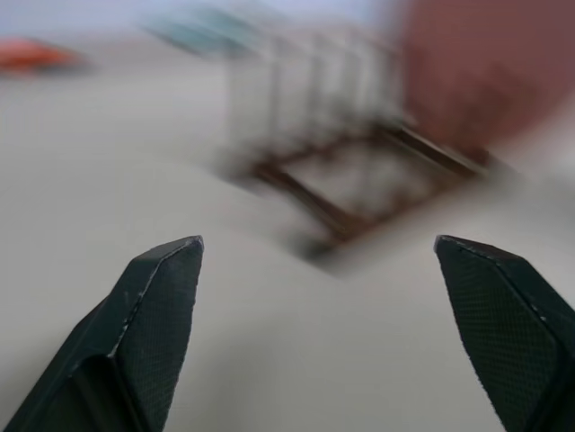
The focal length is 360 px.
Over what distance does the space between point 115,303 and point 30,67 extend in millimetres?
461

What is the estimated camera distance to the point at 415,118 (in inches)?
12.93

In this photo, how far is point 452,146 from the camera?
0.31m

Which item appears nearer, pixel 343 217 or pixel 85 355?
pixel 85 355

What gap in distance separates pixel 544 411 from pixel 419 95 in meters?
0.30

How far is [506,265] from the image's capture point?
73mm

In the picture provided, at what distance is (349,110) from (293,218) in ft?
0.63

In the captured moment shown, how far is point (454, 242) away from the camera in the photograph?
0.09 metres

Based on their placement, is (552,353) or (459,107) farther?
(459,107)

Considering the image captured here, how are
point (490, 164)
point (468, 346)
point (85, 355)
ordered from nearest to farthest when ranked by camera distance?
point (85, 355) < point (468, 346) < point (490, 164)

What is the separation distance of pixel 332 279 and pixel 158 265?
0.441 feet

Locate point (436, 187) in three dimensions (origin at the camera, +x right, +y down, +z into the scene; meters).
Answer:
(0.117, -0.023, 0.280)

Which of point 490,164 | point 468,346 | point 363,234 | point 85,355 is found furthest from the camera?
point 490,164

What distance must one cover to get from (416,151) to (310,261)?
0.576ft

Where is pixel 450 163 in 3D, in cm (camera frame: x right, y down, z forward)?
(14.0, -4.7, 30.5)

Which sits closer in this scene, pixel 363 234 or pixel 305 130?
pixel 363 234

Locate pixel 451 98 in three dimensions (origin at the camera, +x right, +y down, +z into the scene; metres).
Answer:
(0.136, -0.099, 0.293)

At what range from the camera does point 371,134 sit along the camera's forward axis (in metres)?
0.34

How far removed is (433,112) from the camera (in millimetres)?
311

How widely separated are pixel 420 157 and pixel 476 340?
25.7 cm

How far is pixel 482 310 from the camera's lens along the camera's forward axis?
79 mm

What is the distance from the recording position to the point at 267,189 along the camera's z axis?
25.8 centimetres

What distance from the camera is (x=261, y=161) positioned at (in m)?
0.28
